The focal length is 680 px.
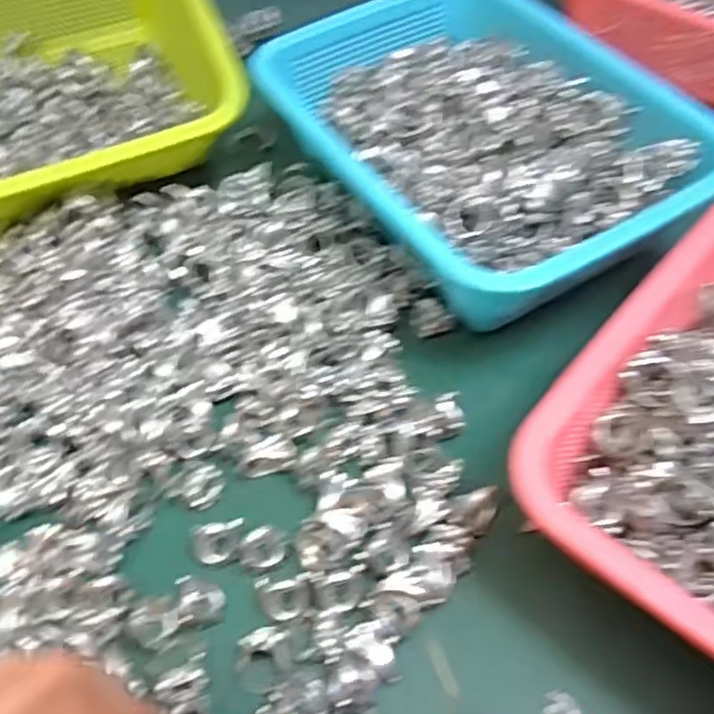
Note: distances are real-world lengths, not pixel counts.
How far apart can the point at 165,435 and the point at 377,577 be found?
0.435 ft

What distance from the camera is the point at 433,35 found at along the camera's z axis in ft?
1.60

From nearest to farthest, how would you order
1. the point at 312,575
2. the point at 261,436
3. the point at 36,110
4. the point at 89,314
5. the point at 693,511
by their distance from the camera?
the point at 693,511 → the point at 312,575 → the point at 261,436 → the point at 89,314 → the point at 36,110

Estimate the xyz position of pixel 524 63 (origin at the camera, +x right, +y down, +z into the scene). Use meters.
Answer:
(0.108, -0.189, 0.455)

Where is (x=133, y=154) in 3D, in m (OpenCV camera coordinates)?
(-0.147, -0.132, 0.450)

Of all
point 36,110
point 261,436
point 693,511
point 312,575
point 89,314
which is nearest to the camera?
point 693,511

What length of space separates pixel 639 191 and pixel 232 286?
0.24 meters

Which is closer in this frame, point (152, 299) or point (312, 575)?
point (312, 575)

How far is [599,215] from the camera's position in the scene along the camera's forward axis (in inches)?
15.24

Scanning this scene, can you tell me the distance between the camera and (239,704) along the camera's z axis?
11.07 inches

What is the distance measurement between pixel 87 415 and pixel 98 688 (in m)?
0.20

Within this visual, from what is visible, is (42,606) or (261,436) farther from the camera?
(261,436)

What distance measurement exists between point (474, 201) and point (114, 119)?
10.93 inches

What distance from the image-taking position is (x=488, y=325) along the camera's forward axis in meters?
0.40

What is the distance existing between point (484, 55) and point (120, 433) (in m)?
0.34

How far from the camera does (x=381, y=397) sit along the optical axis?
0.36 m

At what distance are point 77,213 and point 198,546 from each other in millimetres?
238

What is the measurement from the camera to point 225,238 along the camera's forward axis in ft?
1.41

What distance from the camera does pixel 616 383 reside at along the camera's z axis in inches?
12.16

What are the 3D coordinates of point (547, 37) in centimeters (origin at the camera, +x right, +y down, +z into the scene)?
(12.7, -21.2, 47.0)

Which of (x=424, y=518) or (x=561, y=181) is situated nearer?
(x=424, y=518)

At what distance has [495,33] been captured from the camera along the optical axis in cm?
48.1

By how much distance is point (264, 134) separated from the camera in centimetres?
52.5
